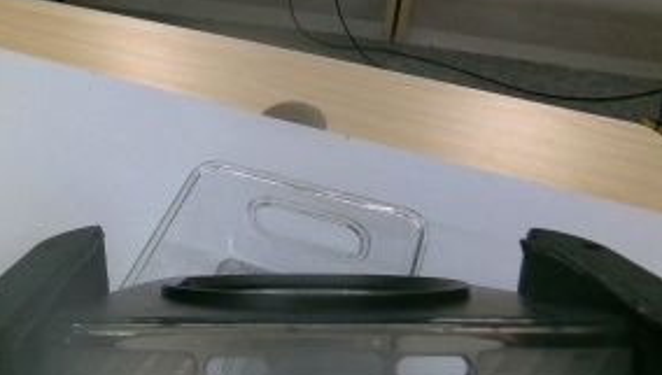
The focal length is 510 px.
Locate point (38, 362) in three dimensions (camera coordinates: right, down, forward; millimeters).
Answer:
(-41, 24, 64)

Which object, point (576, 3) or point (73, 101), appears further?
point (576, 3)

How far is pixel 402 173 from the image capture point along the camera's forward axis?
317mm

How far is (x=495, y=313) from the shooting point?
0.251 feet

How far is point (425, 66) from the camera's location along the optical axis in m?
1.548

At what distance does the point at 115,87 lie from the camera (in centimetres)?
35.8

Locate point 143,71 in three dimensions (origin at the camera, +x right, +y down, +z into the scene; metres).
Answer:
(-0.156, -0.097, 0.409)

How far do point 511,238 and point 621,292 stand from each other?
8.52 inches

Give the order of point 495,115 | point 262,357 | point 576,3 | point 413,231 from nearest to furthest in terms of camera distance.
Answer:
point 262,357, point 413,231, point 495,115, point 576,3

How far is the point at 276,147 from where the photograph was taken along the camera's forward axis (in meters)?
0.326

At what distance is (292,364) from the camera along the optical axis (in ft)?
0.228

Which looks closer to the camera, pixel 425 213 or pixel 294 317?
pixel 294 317

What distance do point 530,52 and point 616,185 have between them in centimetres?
136.6

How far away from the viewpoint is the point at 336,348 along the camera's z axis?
2.77 inches

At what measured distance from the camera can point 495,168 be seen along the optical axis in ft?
1.167

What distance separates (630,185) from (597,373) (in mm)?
316

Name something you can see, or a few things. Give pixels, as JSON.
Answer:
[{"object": "clear tray", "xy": [301, 215]}]

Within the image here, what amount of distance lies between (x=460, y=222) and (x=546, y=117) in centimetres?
14.3
